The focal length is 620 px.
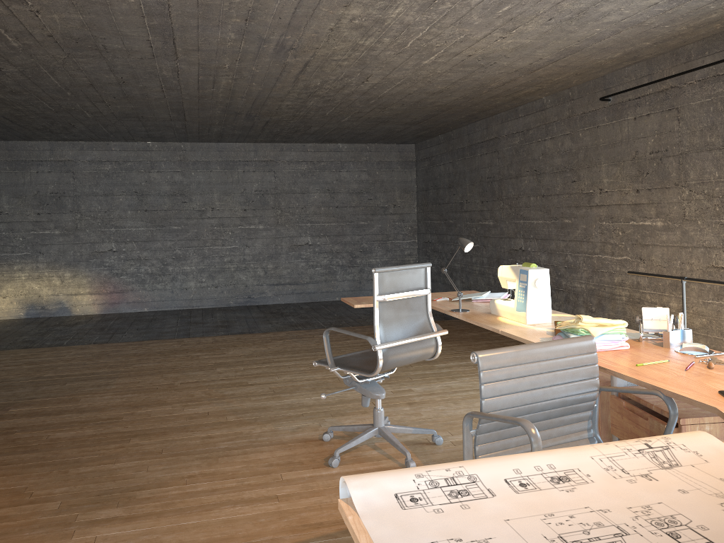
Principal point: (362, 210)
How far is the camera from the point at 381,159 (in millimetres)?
10537

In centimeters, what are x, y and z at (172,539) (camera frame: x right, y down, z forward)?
(-76, 131, 249)

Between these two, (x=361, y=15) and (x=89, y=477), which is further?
(x=361, y=15)

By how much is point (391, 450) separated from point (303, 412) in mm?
882

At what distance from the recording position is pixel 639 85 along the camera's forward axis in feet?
17.2

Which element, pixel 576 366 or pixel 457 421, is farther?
pixel 457 421

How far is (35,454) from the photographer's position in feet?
11.3

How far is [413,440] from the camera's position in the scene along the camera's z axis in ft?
11.6

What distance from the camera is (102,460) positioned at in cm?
334

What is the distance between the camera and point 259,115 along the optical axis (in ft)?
24.3

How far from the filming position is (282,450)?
11.3 ft

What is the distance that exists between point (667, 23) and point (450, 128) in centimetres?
476

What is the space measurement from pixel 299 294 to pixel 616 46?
671cm

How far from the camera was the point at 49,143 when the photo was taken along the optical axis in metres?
9.26

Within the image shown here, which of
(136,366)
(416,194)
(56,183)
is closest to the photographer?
(136,366)

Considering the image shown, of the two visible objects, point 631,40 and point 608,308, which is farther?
point 608,308

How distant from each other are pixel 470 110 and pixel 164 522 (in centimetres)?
581

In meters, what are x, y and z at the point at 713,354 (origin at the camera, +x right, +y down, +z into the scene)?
(1.26, 0.52, 2.24)

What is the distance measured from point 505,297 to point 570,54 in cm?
217

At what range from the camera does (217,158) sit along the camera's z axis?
9.86 meters

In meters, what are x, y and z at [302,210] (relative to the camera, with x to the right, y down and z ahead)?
(-0.96, -0.01, 10.19)

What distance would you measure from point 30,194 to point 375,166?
5287 mm

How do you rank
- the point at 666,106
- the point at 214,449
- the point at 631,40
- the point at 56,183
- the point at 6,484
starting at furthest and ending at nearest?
the point at 56,183 > the point at 666,106 > the point at 631,40 > the point at 214,449 > the point at 6,484
